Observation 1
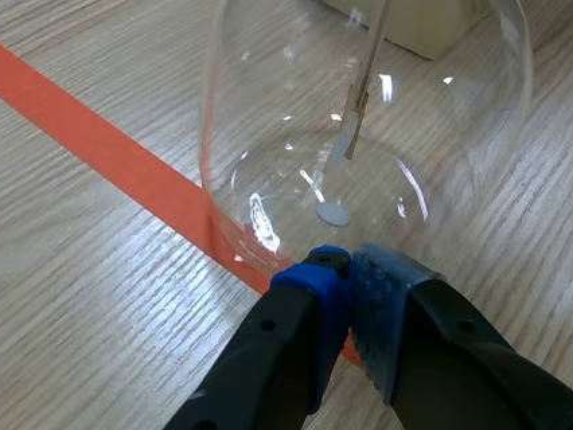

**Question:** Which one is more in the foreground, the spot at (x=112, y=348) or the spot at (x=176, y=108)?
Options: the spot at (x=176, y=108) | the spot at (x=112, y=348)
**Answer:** the spot at (x=112, y=348)

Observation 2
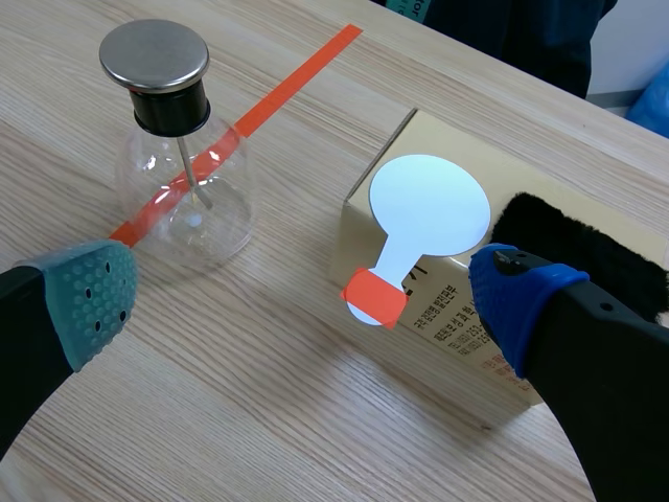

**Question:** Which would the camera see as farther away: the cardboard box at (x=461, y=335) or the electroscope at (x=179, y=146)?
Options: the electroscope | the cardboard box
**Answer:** the cardboard box

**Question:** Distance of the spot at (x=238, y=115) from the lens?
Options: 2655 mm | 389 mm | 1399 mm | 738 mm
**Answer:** 389 mm

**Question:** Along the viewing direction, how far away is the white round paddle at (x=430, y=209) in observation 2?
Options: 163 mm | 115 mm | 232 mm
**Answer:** 232 mm

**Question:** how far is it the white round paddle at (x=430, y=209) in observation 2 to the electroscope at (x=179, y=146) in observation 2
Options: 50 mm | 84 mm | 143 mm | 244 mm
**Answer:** 143 mm

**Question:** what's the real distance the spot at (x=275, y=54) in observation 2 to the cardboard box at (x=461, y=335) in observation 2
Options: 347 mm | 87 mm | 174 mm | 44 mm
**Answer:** 347 mm

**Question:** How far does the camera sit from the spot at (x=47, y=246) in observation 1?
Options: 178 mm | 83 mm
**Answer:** 178 mm

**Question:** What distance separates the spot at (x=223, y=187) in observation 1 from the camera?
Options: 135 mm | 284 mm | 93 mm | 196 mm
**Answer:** 196 mm

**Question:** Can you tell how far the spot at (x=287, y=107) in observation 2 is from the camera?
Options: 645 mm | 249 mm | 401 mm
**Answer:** 401 mm

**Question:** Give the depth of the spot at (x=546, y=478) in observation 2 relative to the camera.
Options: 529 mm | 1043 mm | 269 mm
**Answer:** 269 mm

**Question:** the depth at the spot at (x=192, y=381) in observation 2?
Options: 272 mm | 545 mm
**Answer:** 272 mm

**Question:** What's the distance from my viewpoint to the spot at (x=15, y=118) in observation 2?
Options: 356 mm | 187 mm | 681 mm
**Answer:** 356 mm

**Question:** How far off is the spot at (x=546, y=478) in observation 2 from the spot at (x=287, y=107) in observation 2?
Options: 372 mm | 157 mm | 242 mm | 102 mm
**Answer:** 372 mm

